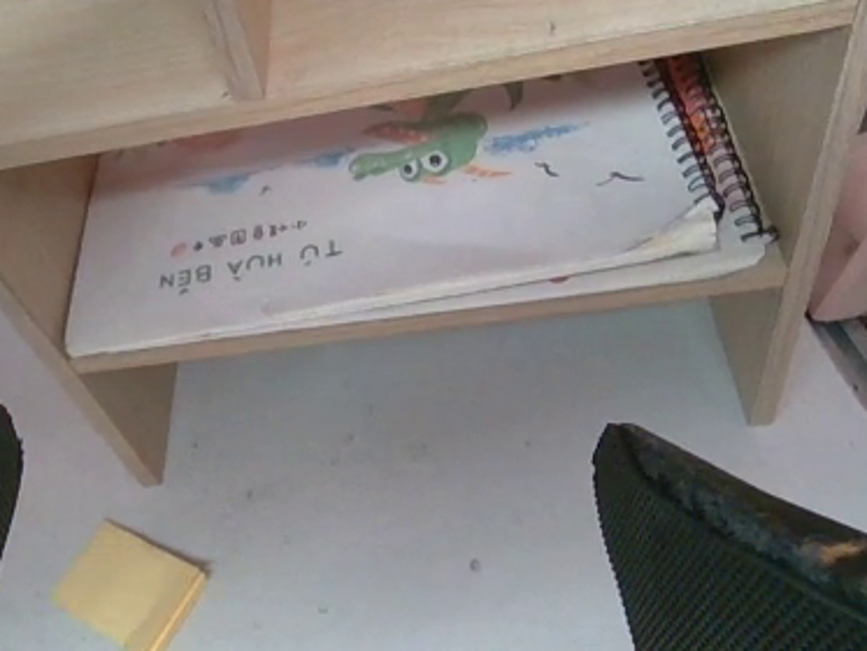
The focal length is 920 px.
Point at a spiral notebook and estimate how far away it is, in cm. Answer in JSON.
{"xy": [461, 198], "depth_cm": 40.3}
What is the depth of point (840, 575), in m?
0.09
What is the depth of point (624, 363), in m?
0.50
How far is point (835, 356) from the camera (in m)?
0.48
